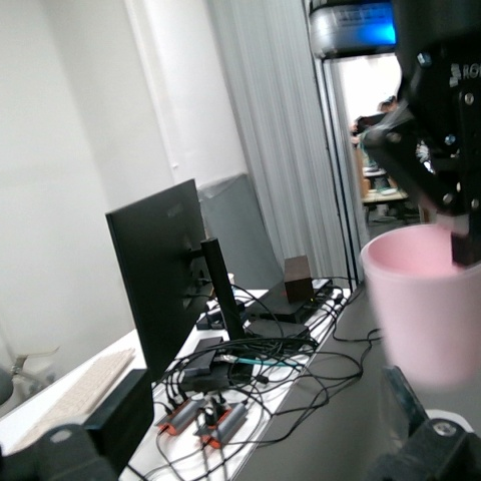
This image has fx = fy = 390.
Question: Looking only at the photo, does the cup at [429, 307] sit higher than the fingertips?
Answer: Yes.

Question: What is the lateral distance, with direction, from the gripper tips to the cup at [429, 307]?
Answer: My estimate is 3.9 inches to the right.

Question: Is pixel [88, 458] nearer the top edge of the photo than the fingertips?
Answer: No.

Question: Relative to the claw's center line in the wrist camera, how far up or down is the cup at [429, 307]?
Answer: Roughly 0.6 inches up.

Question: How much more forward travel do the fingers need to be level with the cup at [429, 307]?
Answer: Roughly 3.3 inches.

